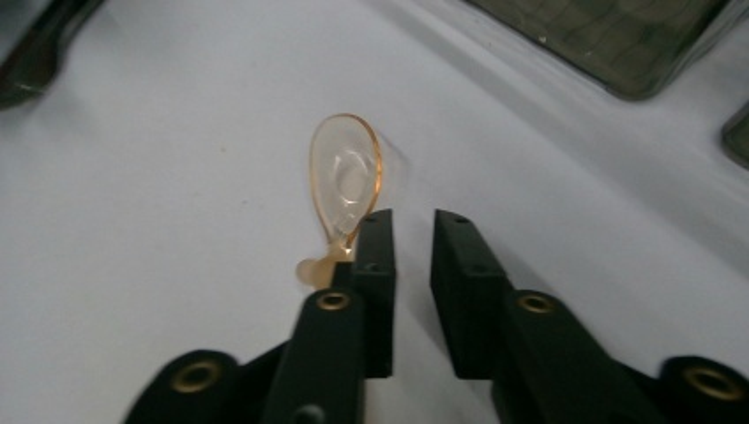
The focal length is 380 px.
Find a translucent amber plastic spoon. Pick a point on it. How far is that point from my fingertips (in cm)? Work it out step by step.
Where the fingertips would meet: at (404, 241), depth ≈ 11.2 cm
Translucent amber plastic spoon: at (345, 149), depth ≈ 15.1 cm
Ahead = object depth - fingertip depth = 15.1 - 11.2 = 3.9 cm
Right of the fingertips ≈ -2.0 cm
Down from the fingertips ≈ -3.3 cm
Straight-line distance = sqrt(ahead^2 + right^2 + down^2) = sqrt(3.9^2 + (-2.0)^2 + (-3.3)^2) = 5.5 cm
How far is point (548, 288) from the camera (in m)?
0.117
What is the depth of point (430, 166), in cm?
14.1
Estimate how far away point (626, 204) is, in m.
0.123
